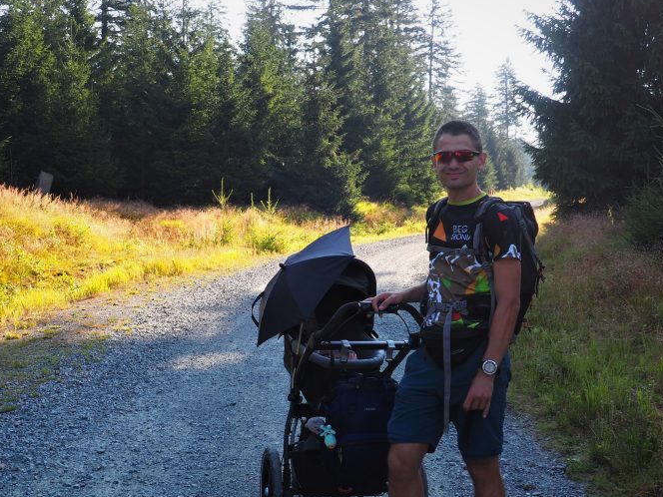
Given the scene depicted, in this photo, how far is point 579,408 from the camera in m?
5.55

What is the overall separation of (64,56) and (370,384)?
29.5m

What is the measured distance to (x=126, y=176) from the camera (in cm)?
2850

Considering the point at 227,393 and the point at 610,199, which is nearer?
the point at 227,393

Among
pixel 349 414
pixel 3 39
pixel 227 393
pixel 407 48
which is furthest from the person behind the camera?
pixel 407 48

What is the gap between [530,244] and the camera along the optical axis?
2.87 meters

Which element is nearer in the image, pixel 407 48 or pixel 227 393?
pixel 227 393

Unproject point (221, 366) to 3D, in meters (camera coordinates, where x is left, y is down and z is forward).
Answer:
(1.40, 1.50, 7.33)

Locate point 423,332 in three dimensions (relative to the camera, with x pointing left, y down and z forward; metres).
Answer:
(-0.46, 0.43, 3.00)

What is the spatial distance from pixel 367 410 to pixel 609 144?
14192 millimetres

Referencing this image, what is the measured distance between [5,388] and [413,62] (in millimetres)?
46817

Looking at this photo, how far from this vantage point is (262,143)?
27.6m

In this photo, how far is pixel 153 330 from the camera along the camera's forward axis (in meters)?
8.90

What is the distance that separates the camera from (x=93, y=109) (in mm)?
26343

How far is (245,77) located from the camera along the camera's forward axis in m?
28.2

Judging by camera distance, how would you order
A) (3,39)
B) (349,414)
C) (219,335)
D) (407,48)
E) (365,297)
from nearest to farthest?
(349,414) < (365,297) < (219,335) < (3,39) < (407,48)

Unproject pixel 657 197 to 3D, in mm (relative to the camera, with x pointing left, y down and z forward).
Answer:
(-5670, -883, 10670)

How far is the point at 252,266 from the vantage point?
15.3 m

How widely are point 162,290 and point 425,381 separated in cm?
973

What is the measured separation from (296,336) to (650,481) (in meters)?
2.74

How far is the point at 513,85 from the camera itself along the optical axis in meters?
16.9

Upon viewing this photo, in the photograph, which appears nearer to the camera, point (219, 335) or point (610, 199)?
point (219, 335)

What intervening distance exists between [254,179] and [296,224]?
458 cm
